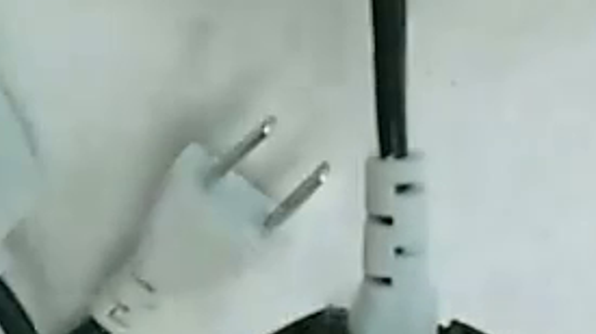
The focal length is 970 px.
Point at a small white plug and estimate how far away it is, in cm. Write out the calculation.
Position in the image: (211, 220)
Endpoints: (160, 195), (240, 267)
Size in pixels = sqrt((240 - 160)^2 + (267 - 195)^2) = 108 px
True size: about 1.9 cm
Distance = focal length * true size / size in pixels = 970 * 1.9 / 108 = 17.1 cm
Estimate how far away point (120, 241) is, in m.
0.174
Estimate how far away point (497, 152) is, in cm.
16.4
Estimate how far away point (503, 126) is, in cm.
16.2
